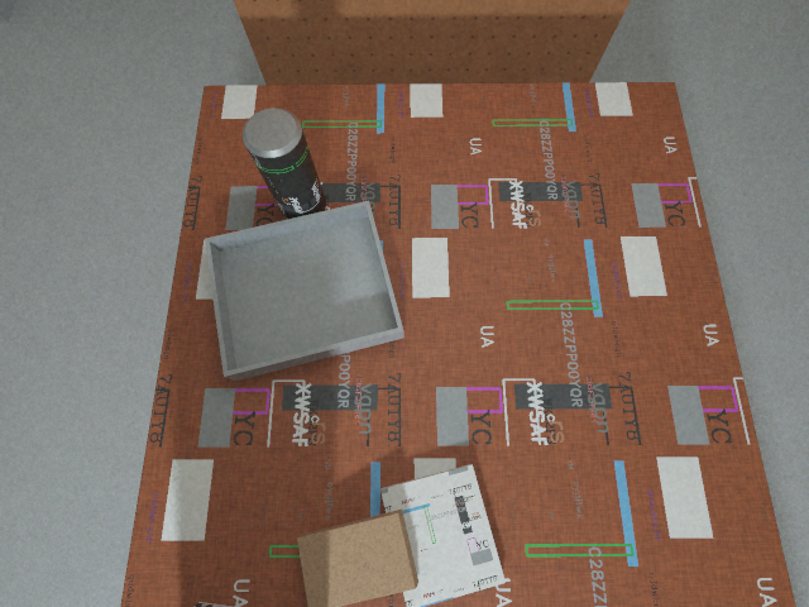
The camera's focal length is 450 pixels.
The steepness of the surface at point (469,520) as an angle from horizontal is 0 deg.
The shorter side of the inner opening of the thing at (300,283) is 0.142 metres.
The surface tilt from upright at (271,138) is 90 deg.
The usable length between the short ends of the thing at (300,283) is 0.171 metres.
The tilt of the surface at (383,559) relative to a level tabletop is 10 deg.
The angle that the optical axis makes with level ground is 73 deg.
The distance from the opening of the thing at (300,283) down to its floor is 0.027 metres.
